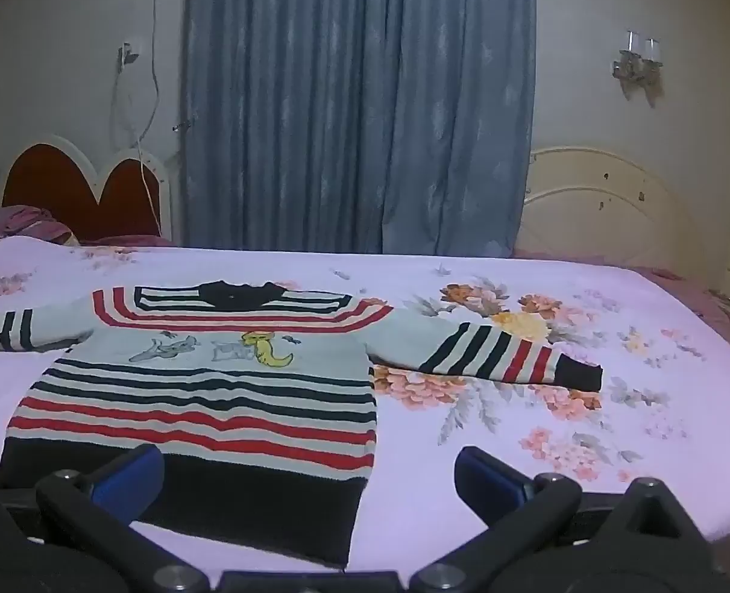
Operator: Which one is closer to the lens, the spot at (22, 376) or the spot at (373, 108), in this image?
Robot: spot at (22, 376)
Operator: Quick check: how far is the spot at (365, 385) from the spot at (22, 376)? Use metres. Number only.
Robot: 0.48
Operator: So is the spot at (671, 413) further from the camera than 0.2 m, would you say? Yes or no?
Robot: Yes
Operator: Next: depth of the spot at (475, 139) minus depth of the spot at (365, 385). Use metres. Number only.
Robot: 1.33
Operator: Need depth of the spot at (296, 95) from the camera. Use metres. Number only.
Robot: 1.85
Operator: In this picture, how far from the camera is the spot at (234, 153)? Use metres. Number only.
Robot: 1.91
